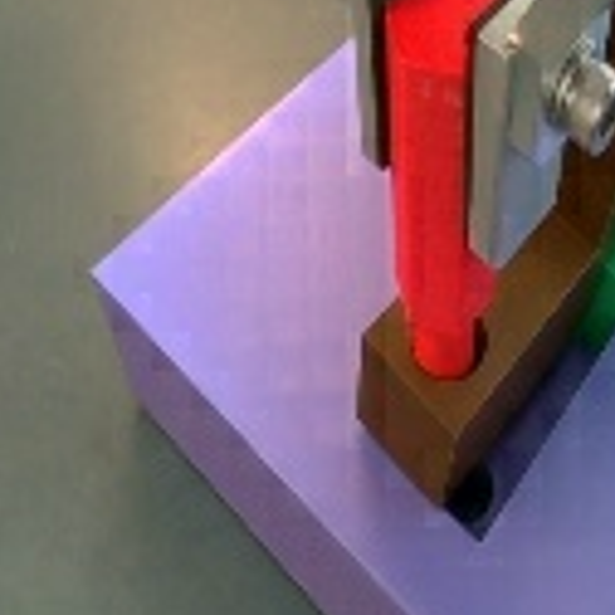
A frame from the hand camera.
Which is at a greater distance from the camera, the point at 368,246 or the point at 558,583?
The point at 368,246 is further.
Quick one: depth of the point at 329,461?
Its depth is about 8 inches.
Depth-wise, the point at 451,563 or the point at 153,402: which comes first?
Closer: the point at 451,563
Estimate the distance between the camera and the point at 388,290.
9 inches.
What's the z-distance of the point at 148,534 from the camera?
10 inches or so.
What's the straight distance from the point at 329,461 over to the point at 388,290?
It comes to 2 inches.
